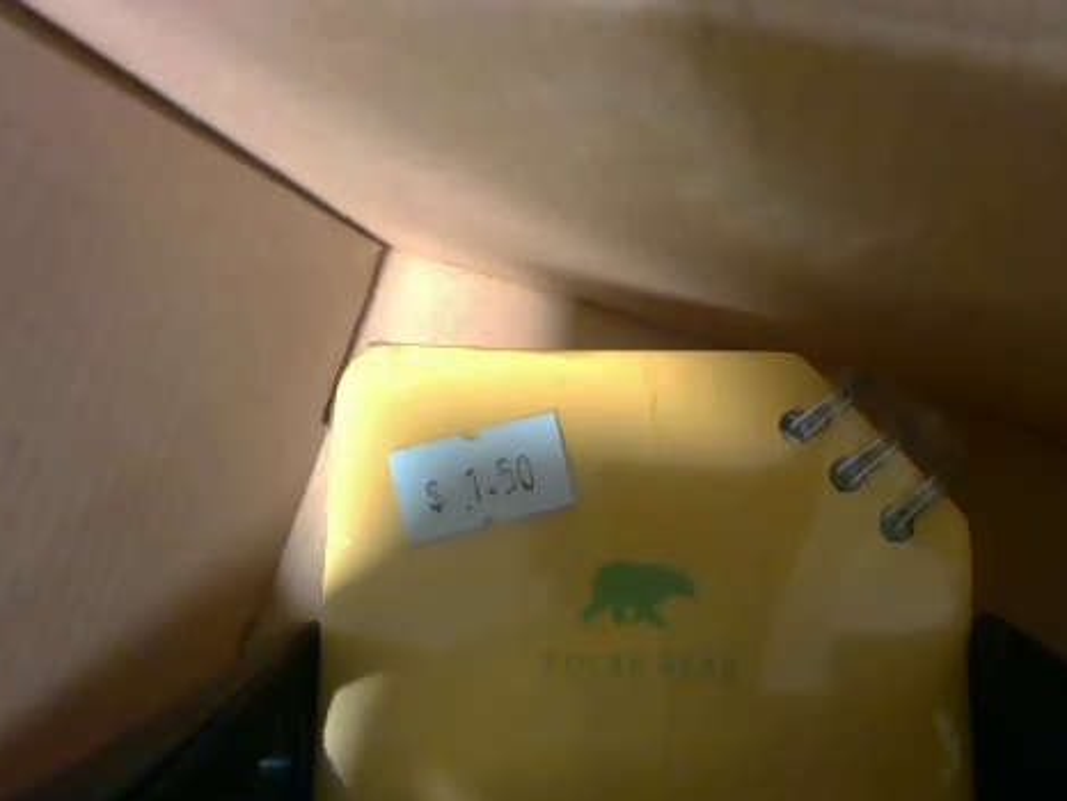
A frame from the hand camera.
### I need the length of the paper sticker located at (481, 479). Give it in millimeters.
approximately 20 millimeters

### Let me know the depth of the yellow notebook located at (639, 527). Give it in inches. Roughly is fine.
approximately 3 inches

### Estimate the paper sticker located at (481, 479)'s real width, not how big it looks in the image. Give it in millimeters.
approximately 10 millimeters

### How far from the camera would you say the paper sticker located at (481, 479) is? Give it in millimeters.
approximately 88 millimeters

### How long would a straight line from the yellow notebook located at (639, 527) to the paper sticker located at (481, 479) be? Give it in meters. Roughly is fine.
approximately 0.02 meters

